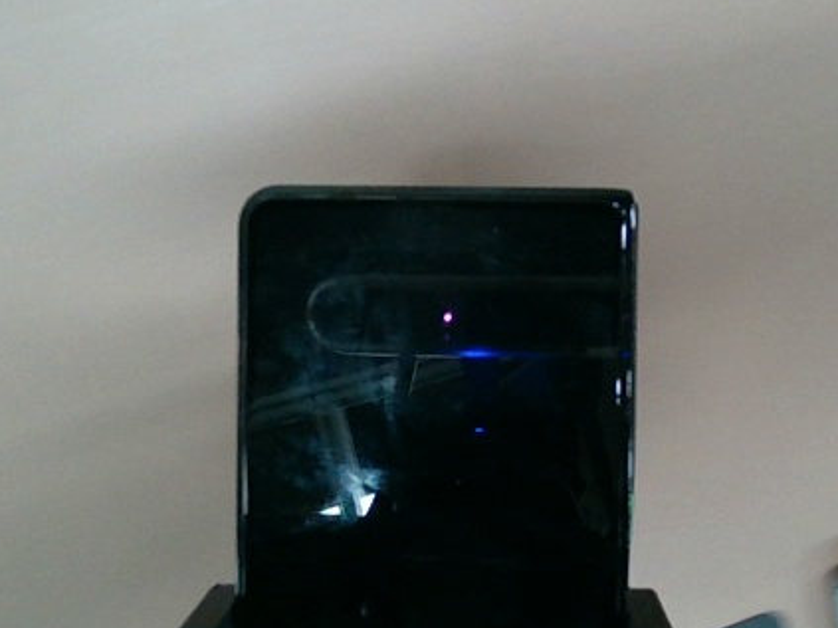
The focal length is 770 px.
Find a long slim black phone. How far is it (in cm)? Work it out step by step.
Position in the image: (438, 401)
Edge pixels: (241, 489), (631, 491)
Span in pixels = √((631 − 241)² + (491 − 489)²) = 390 px
True span ≈ 6.8 cm
Distance = focal length × true span ÷ span in pixels = 770 × 6.8 ÷ 390 = 13.4 cm
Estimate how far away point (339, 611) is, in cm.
13.4
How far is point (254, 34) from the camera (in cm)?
23.9
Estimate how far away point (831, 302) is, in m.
0.303
